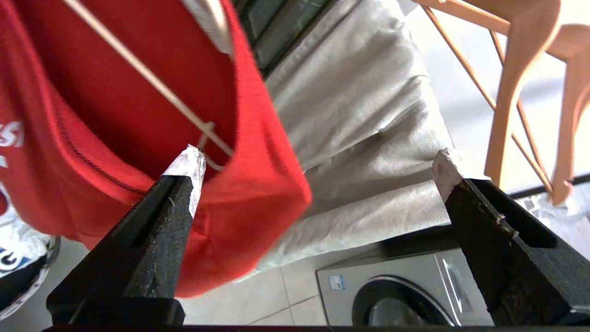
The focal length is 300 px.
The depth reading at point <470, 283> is 0.900 m.
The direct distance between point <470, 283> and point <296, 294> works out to 0.635 m.
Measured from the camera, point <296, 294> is 1.208 m away.
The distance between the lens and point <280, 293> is 1.171 m.
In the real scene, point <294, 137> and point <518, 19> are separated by 0.354 m, point to point.
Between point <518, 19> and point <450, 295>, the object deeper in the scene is point <450, 295>.
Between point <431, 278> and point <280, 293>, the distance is 0.557 m.
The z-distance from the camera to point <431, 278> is 0.973 m.
